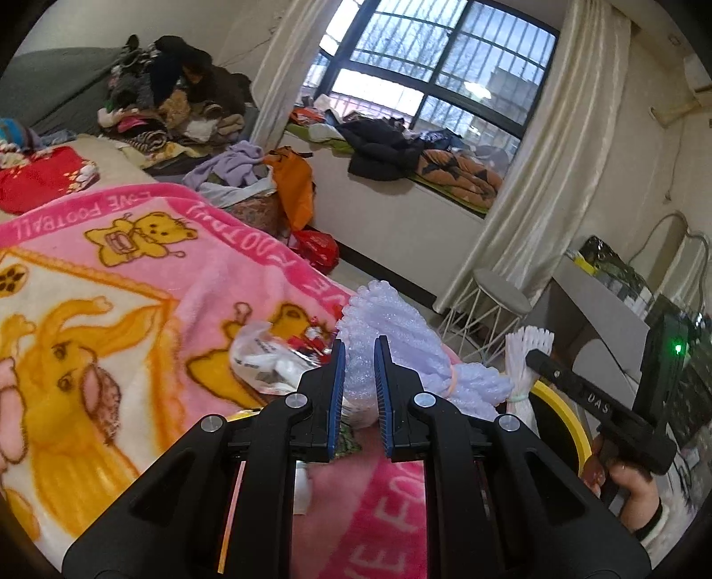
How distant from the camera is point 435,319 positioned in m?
1.57

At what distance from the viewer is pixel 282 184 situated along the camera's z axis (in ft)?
4.52

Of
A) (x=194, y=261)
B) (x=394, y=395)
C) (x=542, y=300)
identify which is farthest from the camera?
(x=542, y=300)

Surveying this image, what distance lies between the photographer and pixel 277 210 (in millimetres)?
1465

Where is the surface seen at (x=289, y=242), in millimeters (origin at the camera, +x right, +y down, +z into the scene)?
(-377, -236, 1525)

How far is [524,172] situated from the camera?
1.06 m

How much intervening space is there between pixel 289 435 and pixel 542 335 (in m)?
0.24

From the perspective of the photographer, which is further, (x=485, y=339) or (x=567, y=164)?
(x=485, y=339)

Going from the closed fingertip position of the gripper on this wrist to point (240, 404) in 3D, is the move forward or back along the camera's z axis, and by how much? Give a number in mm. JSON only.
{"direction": "forward", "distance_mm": 97}

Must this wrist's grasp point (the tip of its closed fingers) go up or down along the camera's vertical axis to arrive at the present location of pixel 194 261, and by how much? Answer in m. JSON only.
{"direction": "up", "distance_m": 0.070}

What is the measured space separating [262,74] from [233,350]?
1.90 meters

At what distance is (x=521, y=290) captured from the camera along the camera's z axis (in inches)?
51.70

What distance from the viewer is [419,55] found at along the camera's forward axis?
1732 millimetres

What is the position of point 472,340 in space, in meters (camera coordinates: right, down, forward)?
(0.692, 0.337, 1.495)

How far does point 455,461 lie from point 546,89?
1571 millimetres

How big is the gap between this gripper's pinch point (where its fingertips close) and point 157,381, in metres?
0.19

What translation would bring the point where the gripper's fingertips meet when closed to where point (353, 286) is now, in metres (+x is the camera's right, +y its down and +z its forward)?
(-0.016, -0.019, 1.441)

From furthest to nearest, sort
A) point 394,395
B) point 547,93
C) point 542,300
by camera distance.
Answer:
point 542,300 → point 547,93 → point 394,395

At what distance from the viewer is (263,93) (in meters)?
1.40

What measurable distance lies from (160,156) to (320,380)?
63.70 inches

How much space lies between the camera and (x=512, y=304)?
1079mm

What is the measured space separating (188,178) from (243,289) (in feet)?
3.96

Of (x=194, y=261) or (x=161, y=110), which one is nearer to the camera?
(x=194, y=261)

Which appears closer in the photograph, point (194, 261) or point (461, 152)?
point (194, 261)

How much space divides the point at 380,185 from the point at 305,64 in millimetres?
1009

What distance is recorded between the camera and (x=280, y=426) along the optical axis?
6.5cm

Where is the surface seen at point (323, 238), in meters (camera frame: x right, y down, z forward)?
(-0.195, -0.272, 1.623)
